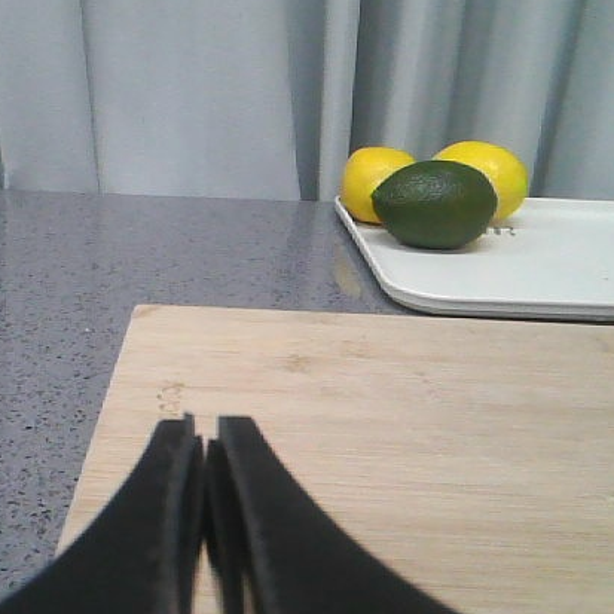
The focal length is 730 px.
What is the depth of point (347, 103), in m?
0.67
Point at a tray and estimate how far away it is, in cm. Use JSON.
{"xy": [571, 260], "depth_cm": 53.3}
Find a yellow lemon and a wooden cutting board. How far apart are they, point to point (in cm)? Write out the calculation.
Yellow lemon: pixel (370, 165), depth ≈ 58.5 cm
Wooden cutting board: pixel (495, 455), depth ≈ 26.5 cm
Offset in the image plane ≈ 16.4 cm
Depth offset = 58.5 − 26.5 = 32.0 cm
Distance = √(offset in the image plane² + depth offset²) = √(16.4² + 32.0²) = 36.0 cm
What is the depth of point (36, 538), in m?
0.24
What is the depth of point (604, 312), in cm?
42.2
